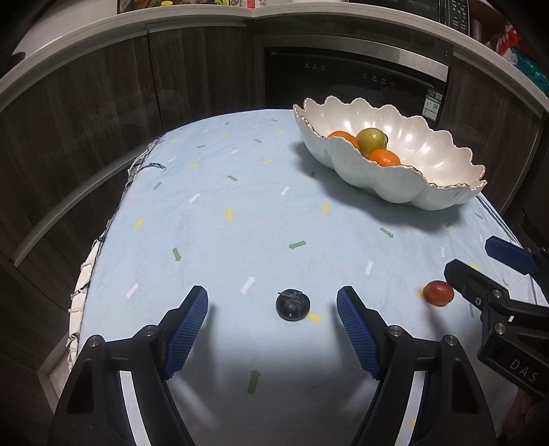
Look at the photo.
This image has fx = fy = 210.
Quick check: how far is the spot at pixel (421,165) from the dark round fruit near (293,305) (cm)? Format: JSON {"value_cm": 31.1}
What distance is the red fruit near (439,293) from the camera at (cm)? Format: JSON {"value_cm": 12.1}
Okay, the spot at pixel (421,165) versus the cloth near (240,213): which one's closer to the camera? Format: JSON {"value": "cloth near (240,213)"}
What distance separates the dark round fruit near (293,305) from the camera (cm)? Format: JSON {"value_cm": 12.5}
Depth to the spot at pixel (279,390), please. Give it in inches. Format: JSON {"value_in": 3.8}
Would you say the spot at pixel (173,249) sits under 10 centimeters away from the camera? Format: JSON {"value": false}
